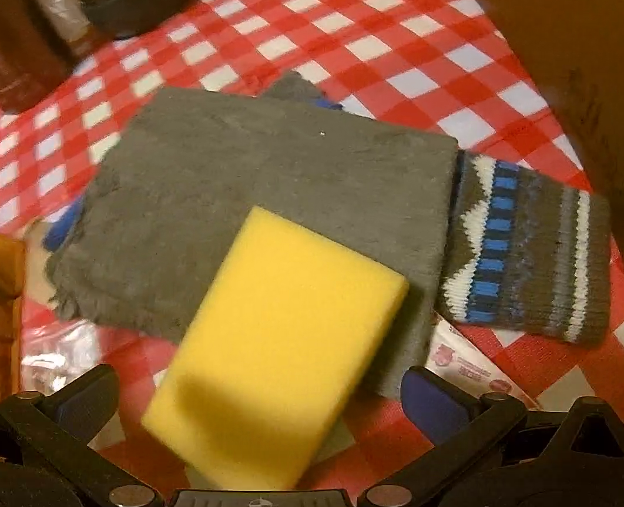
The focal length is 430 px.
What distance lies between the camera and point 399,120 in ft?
0.87

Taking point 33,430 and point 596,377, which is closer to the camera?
point 33,430

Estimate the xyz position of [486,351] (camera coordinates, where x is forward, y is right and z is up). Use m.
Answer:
(0.189, 0.082, -0.044)

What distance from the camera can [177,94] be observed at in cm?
23.0

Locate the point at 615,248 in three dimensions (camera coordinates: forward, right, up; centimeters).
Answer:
(19.6, 16.5, 0.4)

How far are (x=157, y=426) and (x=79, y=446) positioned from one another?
0.11 meters

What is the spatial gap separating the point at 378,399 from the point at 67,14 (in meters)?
0.51

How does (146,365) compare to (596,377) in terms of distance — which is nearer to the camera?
(596,377)

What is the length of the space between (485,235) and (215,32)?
310 millimetres

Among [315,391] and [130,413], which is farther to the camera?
[130,413]

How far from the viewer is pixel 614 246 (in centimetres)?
19.7

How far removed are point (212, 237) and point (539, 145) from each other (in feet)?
0.65

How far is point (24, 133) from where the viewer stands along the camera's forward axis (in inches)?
14.34

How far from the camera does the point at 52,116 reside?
0.37 metres

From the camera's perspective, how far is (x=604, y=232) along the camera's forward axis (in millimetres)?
185

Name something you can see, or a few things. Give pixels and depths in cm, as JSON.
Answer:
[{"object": "yellow sponge", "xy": [278, 345], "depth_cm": 16.0}, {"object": "open brown box", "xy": [572, 34], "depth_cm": 18.8}, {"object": "striped knit sock", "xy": [525, 245], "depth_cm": 18.8}, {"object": "grey cloth", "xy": [261, 187], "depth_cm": 21.3}]

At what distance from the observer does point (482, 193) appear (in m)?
0.21

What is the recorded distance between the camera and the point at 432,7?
32.3 cm
